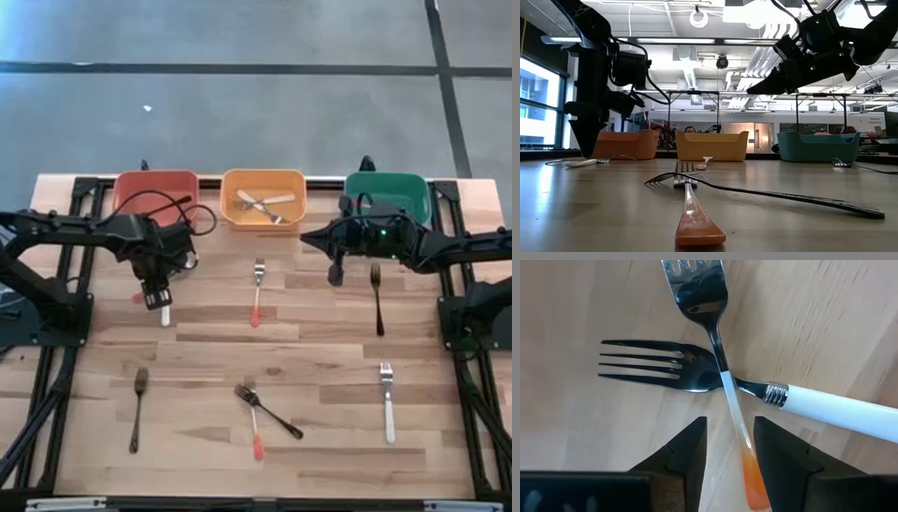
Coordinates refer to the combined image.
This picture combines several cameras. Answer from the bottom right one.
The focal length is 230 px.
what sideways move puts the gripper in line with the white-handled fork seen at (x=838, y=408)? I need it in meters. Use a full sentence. The side-to-side move that centers the gripper on the white-handled fork seen at (x=838, y=408) is 0.053 meters right.
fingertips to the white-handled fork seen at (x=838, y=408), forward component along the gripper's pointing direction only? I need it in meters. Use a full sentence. Counting only the direction the gripper points, the white-handled fork seen at (x=838, y=408) is ahead of the jaw tips by 0.007 meters.
